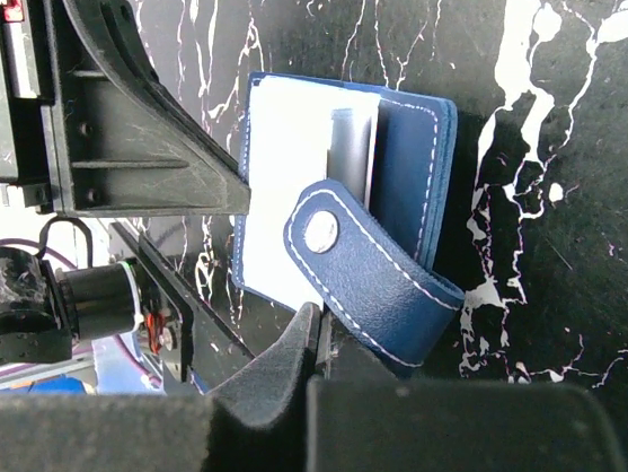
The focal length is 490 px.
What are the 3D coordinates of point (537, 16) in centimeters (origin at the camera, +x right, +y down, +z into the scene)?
(5.8, -5.7, 12.5)

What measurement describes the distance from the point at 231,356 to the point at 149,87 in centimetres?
17.3

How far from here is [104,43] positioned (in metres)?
0.214

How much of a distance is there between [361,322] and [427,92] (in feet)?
0.265

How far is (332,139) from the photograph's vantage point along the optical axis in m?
0.155

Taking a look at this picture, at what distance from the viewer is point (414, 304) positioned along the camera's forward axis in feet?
0.390

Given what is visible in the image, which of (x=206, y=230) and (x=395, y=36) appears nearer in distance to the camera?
(x=395, y=36)

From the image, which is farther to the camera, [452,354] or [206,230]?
[206,230]

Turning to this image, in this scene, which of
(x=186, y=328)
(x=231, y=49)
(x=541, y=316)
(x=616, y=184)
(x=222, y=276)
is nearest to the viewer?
(x=616, y=184)

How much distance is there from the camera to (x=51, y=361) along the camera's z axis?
38.8 cm

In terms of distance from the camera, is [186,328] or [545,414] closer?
[545,414]

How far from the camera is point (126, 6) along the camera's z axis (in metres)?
0.250

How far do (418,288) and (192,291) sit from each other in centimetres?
27.7

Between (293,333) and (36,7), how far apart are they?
7.04 inches

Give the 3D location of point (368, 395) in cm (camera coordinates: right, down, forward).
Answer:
(0.4, 1.1, 3.3)

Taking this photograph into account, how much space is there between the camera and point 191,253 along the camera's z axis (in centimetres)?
35.1

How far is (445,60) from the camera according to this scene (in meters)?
0.151

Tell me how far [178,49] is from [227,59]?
2.68 inches

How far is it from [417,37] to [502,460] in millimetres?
153

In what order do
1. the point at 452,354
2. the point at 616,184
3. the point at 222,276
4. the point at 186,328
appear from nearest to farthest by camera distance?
1. the point at 616,184
2. the point at 452,354
3. the point at 222,276
4. the point at 186,328

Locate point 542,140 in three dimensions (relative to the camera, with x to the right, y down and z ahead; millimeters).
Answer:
(61, -26, 128)

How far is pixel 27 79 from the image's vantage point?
20.7 cm

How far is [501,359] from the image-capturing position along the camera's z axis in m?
0.147
